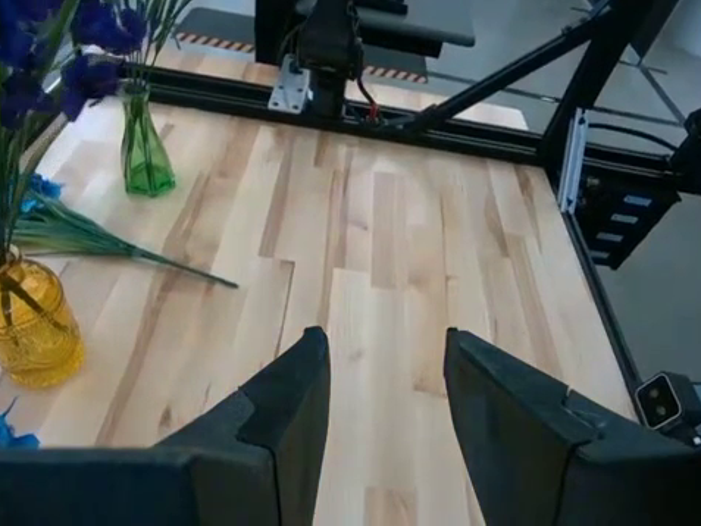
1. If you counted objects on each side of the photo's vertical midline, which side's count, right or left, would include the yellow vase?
left
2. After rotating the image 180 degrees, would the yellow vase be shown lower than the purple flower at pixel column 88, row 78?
no
